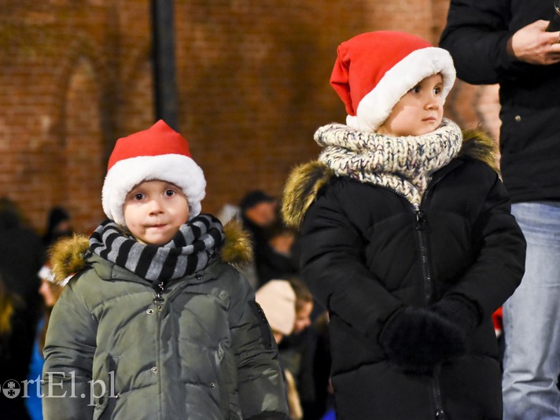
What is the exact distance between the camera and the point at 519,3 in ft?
20.4

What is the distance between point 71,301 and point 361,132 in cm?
90

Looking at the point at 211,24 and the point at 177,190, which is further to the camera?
the point at 211,24

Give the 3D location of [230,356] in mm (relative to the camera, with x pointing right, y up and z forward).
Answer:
(-134, -393, 5545)

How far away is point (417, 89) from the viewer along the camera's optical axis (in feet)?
18.2

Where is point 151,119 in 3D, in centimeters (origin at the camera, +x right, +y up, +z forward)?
(-113, 79, 1823)

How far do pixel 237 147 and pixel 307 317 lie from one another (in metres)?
8.15

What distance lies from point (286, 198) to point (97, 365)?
2.25ft

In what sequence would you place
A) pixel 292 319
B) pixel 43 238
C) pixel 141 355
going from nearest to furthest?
pixel 141 355, pixel 292 319, pixel 43 238

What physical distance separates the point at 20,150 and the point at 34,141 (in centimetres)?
15

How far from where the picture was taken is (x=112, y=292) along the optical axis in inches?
217

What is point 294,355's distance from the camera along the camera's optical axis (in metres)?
10.8

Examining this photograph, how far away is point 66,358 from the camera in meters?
5.43

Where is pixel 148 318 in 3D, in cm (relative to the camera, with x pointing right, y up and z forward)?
(-35, -29, 546)

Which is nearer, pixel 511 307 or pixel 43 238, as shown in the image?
pixel 511 307

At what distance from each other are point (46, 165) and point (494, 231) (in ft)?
40.4

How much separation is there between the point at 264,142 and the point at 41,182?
2.62 meters

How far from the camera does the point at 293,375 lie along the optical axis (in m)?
10.7

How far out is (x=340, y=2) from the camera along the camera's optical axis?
1956 centimetres

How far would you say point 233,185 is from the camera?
62.6 feet

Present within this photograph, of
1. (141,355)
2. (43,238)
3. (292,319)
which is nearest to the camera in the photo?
(141,355)

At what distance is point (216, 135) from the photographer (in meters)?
18.8
